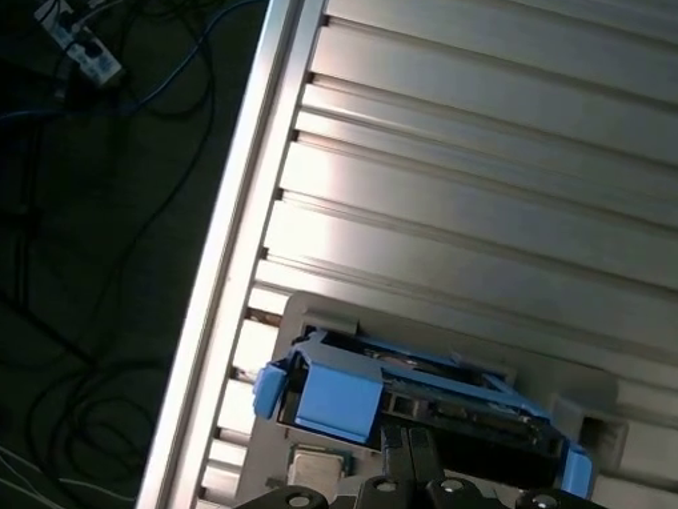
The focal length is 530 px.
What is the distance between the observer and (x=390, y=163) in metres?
0.34

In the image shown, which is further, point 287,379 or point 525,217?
point 525,217

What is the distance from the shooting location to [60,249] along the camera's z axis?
119.9cm

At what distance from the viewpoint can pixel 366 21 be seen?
34.8cm

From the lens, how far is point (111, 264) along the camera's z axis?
119.2cm

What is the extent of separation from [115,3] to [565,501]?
1.38 m

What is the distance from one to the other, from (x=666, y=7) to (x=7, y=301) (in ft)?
3.98

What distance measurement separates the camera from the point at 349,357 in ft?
0.70

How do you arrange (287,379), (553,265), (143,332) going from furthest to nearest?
(143,332)
(553,265)
(287,379)

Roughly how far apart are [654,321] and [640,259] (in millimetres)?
42

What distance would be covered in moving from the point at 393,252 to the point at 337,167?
0.219ft

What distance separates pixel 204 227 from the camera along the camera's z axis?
3.871ft

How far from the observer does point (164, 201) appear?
1188 mm

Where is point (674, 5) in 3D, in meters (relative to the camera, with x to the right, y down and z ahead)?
(0.225, -0.167, 0.336)

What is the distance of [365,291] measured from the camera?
1.124 feet

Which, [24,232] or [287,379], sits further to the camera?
[24,232]

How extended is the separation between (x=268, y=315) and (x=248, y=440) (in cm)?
8.2

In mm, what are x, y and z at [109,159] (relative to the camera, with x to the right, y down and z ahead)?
(-510, -213, 1199)

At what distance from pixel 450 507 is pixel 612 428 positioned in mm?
239

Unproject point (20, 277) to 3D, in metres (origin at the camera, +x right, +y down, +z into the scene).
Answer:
(-0.706, 0.052, 1.203)

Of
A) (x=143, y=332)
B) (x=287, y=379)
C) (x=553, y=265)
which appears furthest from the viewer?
(x=143, y=332)

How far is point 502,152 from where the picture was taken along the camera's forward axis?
0.34 meters
